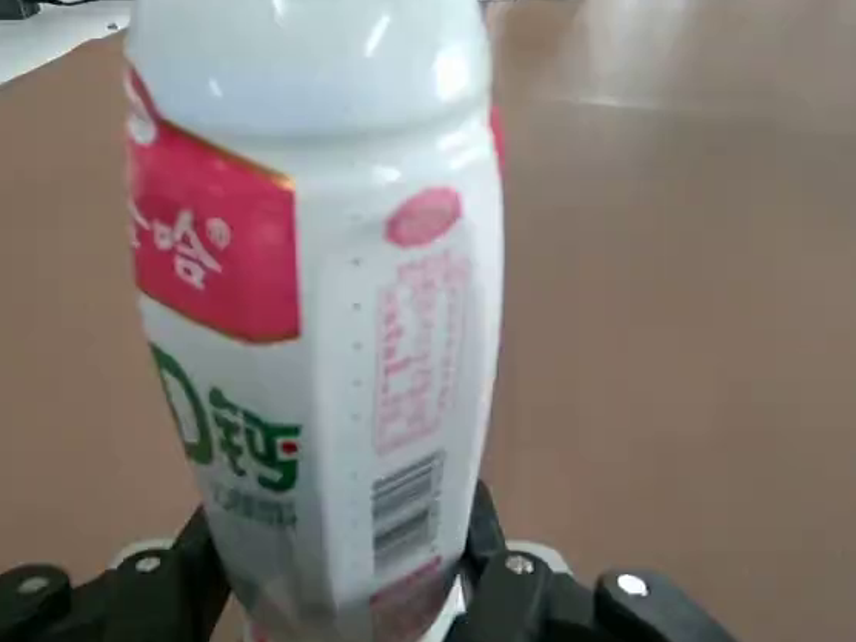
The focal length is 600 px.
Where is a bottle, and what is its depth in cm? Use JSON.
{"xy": [314, 188], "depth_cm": 6.2}
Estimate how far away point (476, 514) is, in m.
0.13
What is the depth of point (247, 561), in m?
0.11
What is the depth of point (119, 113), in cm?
47.1
